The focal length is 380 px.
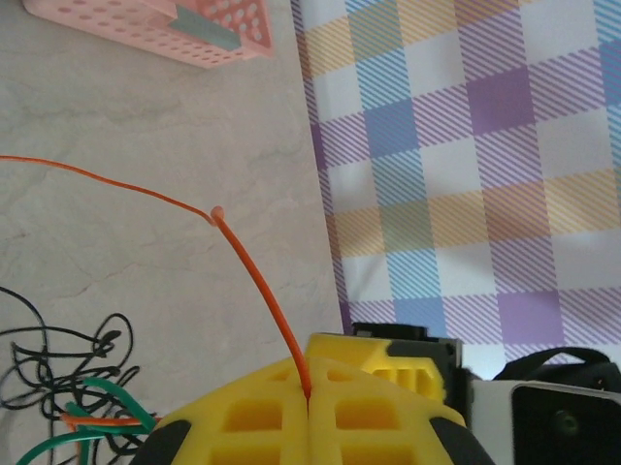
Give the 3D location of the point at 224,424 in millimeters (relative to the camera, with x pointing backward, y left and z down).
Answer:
(-66, 14, 34)

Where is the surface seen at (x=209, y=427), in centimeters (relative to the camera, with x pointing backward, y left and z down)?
(-6.2, 1.6, 3.2)

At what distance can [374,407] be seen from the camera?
0.234 feet

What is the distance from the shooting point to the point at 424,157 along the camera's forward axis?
0.66 m

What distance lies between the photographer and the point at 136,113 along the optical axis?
0.33 m

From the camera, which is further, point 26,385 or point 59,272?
point 59,272

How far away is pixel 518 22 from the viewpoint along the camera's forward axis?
573mm

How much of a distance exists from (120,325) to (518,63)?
644 mm

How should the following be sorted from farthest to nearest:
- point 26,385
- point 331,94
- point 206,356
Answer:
point 331,94 > point 206,356 > point 26,385

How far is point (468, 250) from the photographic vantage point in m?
0.64

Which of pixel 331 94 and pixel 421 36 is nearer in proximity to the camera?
pixel 421 36

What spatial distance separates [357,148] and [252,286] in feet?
1.22

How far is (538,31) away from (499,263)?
14.15 inches

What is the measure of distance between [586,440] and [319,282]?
1.588 ft

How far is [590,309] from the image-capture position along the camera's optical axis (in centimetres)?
57.6

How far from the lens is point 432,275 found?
67.3cm

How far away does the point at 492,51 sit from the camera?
0.59 meters
